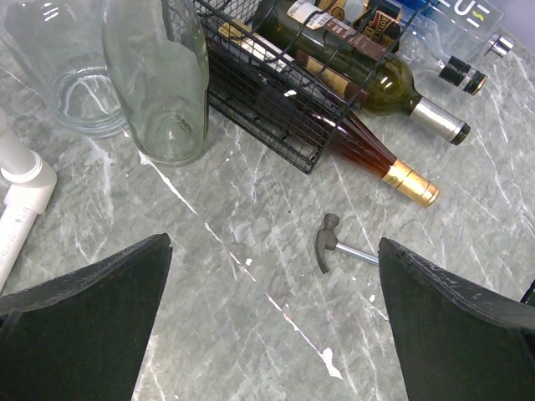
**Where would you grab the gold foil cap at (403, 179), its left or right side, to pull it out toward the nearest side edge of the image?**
Right

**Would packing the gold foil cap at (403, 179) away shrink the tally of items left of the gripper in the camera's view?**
No

